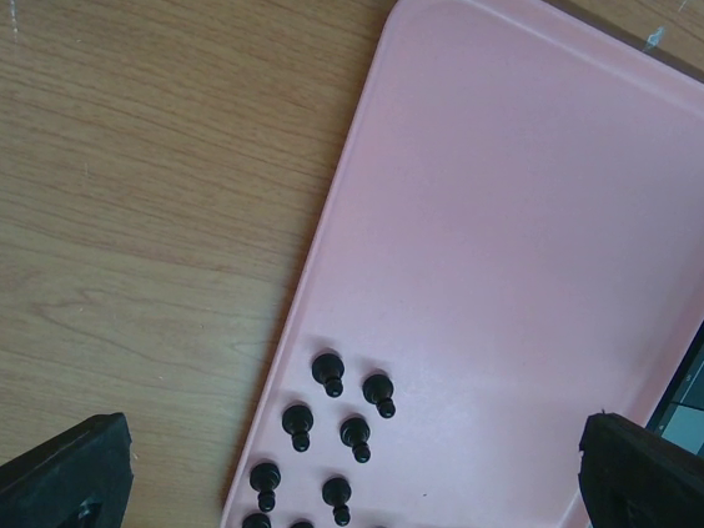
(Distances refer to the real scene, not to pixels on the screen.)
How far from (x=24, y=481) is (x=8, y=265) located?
0.558ft

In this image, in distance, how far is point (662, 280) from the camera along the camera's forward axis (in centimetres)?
26.6

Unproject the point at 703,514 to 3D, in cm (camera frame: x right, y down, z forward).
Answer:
(4.6, 3.3, 6.3)

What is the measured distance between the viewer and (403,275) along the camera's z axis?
0.23m

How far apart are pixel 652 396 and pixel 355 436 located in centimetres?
17.5

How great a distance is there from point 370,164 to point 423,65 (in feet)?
0.15

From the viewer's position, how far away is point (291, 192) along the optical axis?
8.48 inches

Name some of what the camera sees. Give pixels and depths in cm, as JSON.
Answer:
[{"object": "tray", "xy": [558, 241], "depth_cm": 24.7}]

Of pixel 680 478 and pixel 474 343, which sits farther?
pixel 474 343

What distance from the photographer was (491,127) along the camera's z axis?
8.78 inches

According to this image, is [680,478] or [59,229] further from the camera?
[59,229]

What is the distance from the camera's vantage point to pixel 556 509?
0.992ft

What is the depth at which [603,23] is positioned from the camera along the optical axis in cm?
22.1

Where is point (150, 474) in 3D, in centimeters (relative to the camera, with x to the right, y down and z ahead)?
(-10.1, 10.6, 24.1)

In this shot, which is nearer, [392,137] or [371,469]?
[392,137]

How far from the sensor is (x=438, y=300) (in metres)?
0.24

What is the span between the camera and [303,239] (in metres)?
0.22

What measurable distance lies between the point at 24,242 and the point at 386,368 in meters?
0.17
